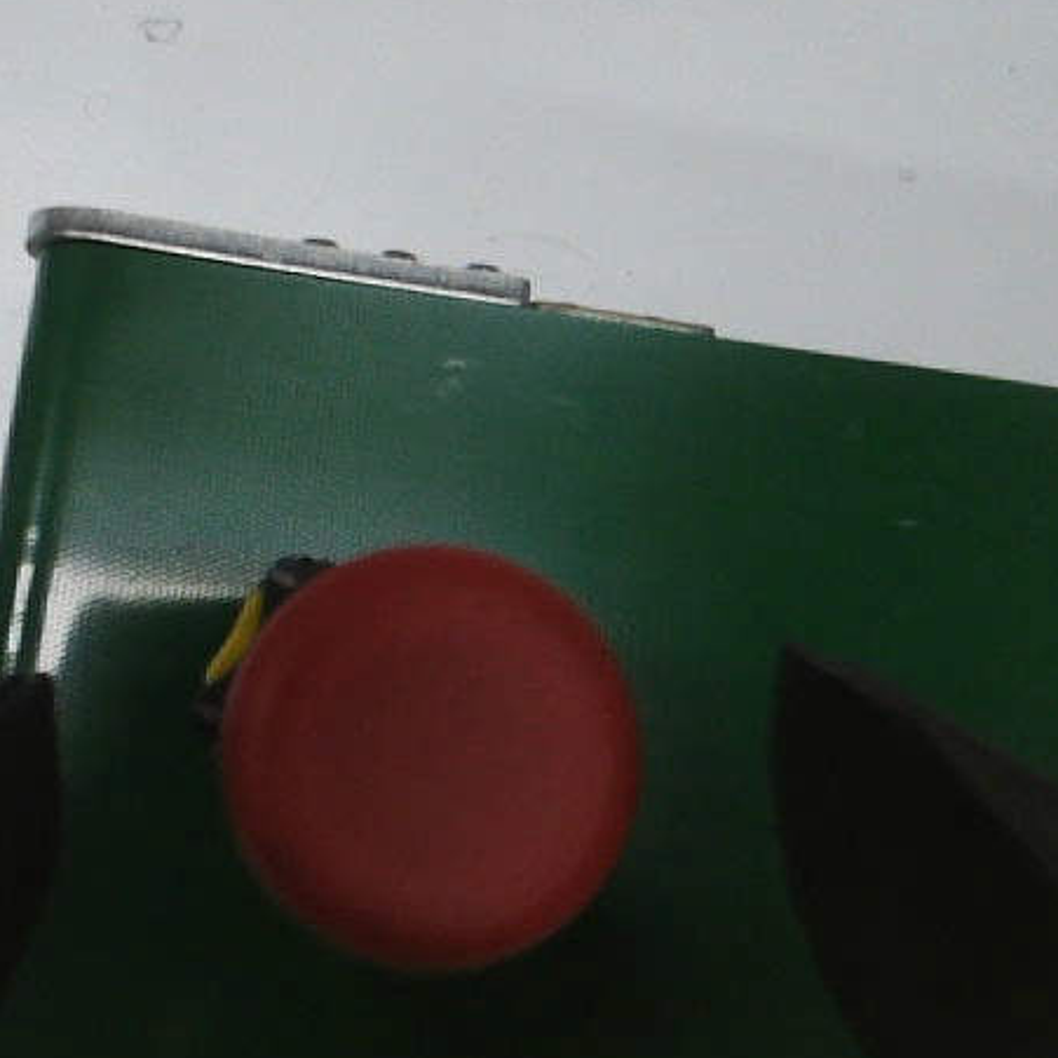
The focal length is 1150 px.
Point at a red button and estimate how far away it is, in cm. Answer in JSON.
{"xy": [435, 730], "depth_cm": 11.3}
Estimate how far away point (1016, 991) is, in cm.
7.7
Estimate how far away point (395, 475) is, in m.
0.182
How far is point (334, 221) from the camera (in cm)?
26.0
